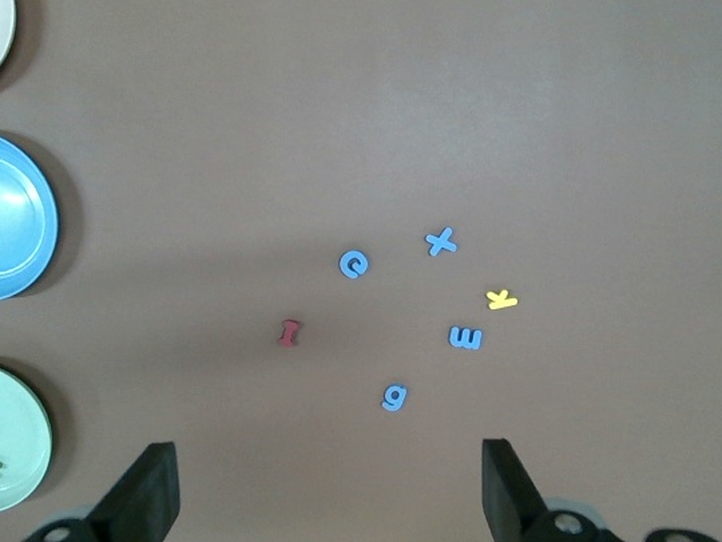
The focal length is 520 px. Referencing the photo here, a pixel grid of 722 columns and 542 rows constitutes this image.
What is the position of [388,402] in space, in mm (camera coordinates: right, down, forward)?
(34, 160, 637)

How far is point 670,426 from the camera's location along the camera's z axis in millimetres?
644

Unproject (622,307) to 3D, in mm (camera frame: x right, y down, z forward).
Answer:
(314, 43, 618)

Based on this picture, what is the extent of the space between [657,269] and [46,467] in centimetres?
78.1

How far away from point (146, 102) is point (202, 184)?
11.0 cm

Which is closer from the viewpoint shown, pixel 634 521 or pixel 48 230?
pixel 48 230

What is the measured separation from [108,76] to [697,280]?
0.72 m

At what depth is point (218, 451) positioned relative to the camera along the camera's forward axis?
0.66m

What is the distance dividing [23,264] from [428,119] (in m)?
0.50

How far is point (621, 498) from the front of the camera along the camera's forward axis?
2.178 ft

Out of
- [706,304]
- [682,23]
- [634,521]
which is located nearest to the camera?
[682,23]

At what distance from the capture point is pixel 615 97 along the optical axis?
1.880ft

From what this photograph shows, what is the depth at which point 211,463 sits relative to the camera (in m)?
0.66

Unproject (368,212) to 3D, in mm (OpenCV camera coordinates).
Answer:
(9, -69, 602)

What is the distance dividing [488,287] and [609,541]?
1.719 ft

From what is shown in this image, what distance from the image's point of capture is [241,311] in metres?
0.62

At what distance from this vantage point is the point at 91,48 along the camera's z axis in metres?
0.57

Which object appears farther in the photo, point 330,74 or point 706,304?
point 706,304

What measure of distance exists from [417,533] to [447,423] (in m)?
0.16

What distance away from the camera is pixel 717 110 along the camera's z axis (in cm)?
57.4

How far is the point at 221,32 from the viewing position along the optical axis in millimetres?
568

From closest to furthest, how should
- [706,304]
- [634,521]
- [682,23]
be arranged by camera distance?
[682,23] → [706,304] → [634,521]

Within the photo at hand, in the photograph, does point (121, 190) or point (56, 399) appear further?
point (56, 399)
